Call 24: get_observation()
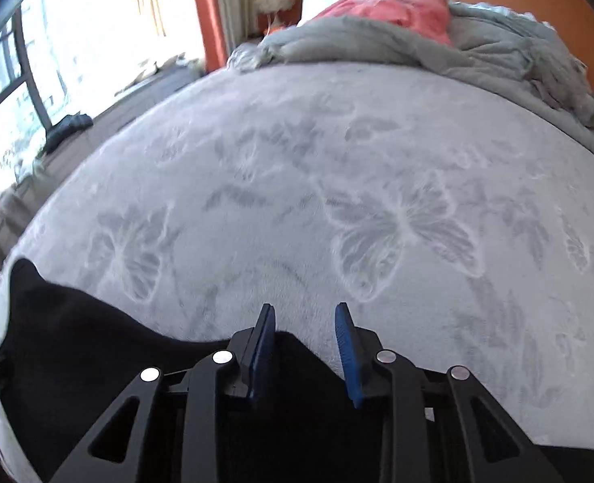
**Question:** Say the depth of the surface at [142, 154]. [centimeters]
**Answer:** 30.7 centimeters

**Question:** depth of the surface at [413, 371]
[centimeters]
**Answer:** 6.1 centimeters

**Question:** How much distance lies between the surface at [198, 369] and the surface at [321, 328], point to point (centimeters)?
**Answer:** 9.3 centimeters

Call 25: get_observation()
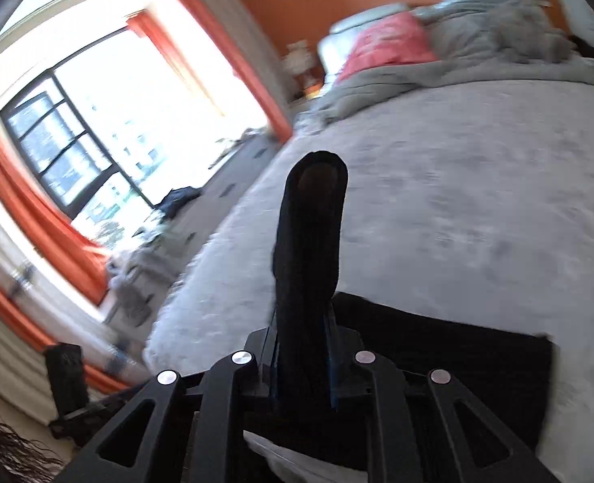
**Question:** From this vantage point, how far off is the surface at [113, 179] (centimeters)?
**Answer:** 165.7 centimeters

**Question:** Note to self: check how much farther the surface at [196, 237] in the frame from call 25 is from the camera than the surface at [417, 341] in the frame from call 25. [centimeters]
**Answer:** 128.1 centimeters

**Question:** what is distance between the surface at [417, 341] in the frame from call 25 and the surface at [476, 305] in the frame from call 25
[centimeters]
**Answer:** 9.5 centimeters

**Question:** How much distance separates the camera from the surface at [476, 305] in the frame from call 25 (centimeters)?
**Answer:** 25.2 centimeters

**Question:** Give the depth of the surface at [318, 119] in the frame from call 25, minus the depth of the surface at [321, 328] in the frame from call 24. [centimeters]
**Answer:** 85.7 centimeters

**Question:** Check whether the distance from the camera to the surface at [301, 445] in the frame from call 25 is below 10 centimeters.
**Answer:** No

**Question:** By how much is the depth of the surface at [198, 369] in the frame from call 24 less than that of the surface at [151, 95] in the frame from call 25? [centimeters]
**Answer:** 167.1 centimeters

